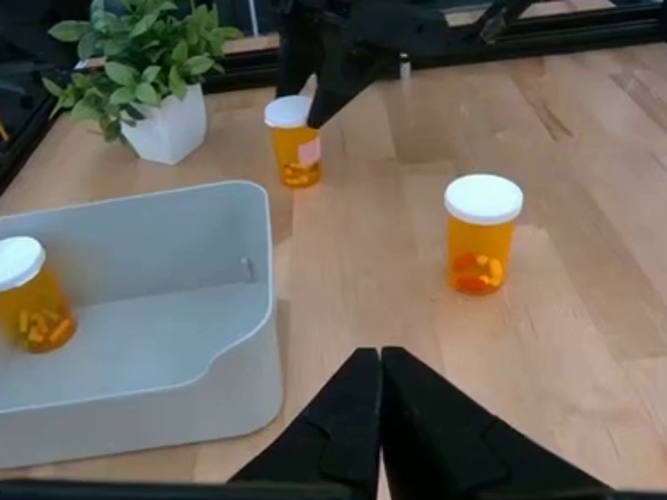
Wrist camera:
Input: What distance is the table at (358, 221) from the camera at?
Output: 43.2cm.
Input: What distance is the point at (0, 101) from the camera at?
Output: 264.5cm.
Input: What distance is the point at (315, 227) from the camera at?
Output: 43.1cm.
